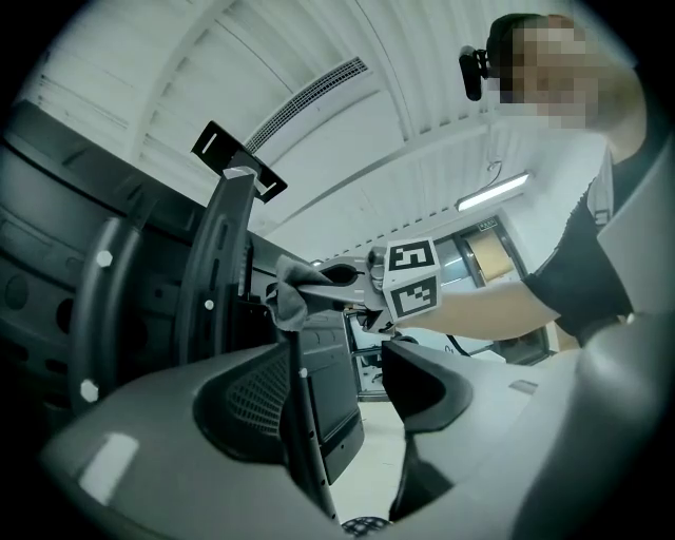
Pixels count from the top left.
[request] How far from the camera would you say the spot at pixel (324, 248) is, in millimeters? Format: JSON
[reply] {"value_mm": 3037}
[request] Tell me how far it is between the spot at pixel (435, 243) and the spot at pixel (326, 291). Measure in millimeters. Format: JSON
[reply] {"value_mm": 3392}
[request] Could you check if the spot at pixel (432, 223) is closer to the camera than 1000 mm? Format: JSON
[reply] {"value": false}
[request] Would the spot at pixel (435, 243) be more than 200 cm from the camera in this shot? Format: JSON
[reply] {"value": true}
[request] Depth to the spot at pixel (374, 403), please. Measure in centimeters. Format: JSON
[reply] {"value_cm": 239.3}
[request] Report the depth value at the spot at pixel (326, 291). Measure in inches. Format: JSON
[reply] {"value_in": 8.1}
